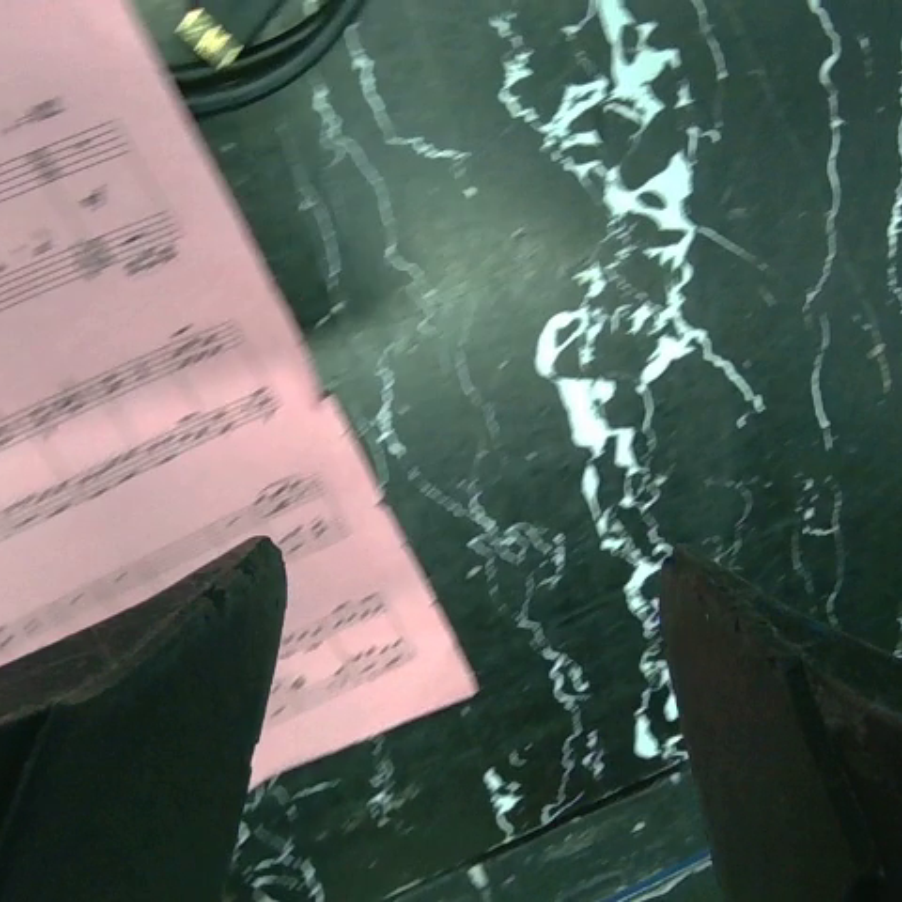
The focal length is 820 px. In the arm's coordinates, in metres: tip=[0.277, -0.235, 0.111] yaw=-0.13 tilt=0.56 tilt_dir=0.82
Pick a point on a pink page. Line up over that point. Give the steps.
Pink page: at (17, 418)
Going straight down, the gripper lands at: (355, 384)
Error right in the image ≈ -0.087 m
Error up in the image ≈ 0.001 m
Image right, in the arm's axes = (cos(yaw), sin(yaw)) = (cos(-0.13), sin(-0.13)) = (0.992, -0.130)
Image up, in the arm's axes = (-sin(yaw), cos(yaw)) = (0.130, 0.992)
Move = error right × image right + error up × image up = -0.087 × (0.992, -0.130) + 0.001 × (0.130, 0.992) = (-0.086, 0.012) m
Target = tip + move = (0.277, -0.235) + (-0.086, 0.012) = (0.191, -0.223) m
Length of the move = √((-0.086)² + 0.012²) = 0.087 m
Already lined up (within 0.02 m)? 0.087 ≥ 0.02, so no
